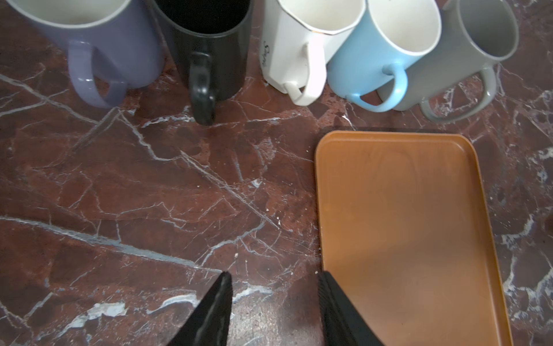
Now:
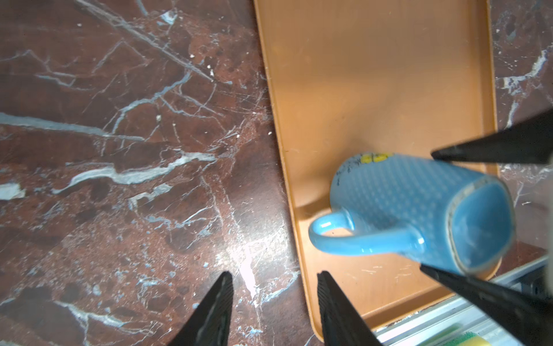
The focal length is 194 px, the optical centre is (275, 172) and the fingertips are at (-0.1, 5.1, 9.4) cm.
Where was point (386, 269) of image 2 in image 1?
out of view
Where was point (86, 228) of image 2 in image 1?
out of view
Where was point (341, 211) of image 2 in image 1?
out of view
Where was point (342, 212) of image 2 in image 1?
out of view
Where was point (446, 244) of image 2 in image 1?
out of view
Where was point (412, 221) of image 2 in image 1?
out of view
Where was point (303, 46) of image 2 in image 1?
[347, 207]
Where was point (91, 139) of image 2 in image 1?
[184, 270]
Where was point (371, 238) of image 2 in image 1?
out of view
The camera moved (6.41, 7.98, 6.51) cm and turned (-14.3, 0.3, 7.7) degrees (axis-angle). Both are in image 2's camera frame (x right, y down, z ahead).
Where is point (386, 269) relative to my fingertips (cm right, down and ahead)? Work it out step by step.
Same point in image 1: out of view, so can't triangulate
Depth ≈ 22.5 cm
Right of the camera ≈ 12.9 cm
Down from the camera ≈ 10.5 cm
Offset = (right, down, depth) − fingertips = (12.9, 10.5, 22.5) − (-0.1, 5.1, 9.4) = (13.0, 5.4, 13.1) cm
Between the fingers? no
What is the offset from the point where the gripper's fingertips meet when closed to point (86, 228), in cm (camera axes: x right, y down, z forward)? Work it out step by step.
Same point in image 1: out of view, so can't triangulate
Depth ≈ 16.1 cm
Right of the camera ≈ -15.8 cm
Down from the camera ≈ 4.3 cm
Offset = (right, down, depth) − fingertips = (-15.8, 4.3, 16.1) − (-0.1, 5.1, 9.4) = (-15.7, -0.8, 6.7) cm
Between the fingers? no
